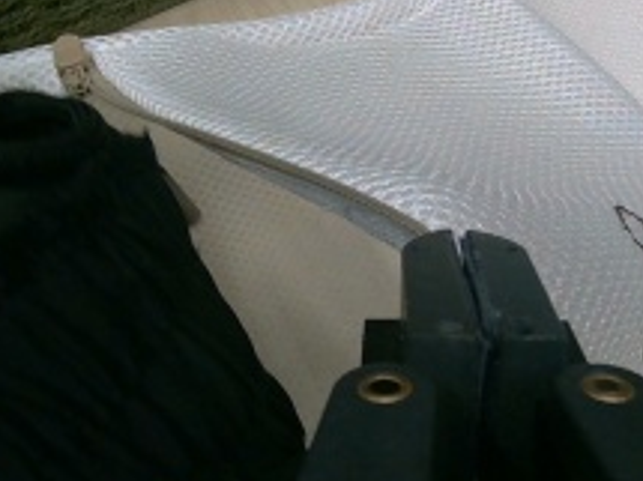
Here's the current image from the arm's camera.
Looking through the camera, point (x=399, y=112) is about 27.2 cm away.
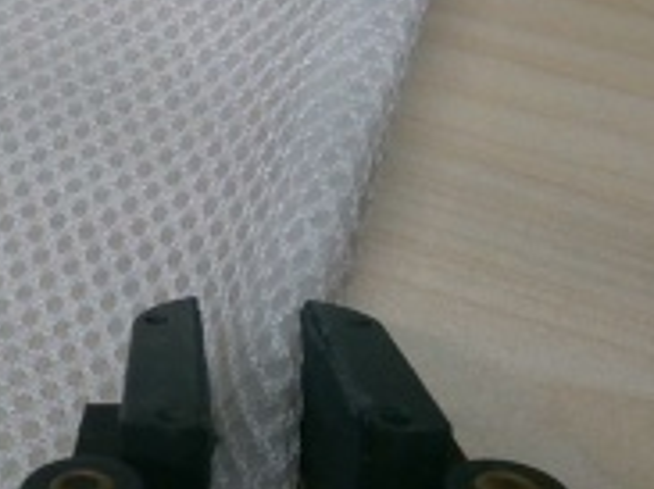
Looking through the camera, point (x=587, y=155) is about 14.2 cm away.
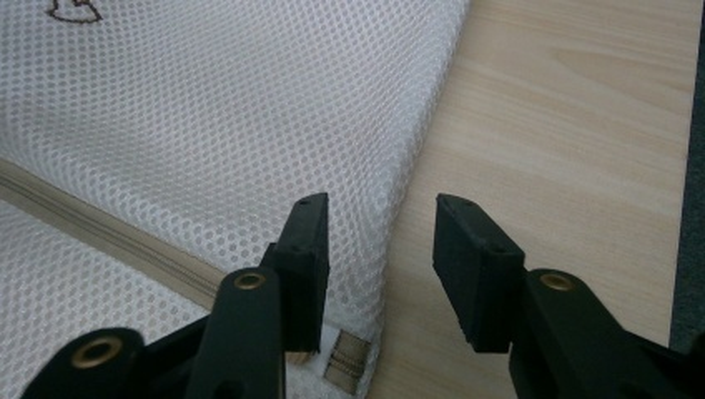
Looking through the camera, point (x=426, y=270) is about 13.2 cm away.
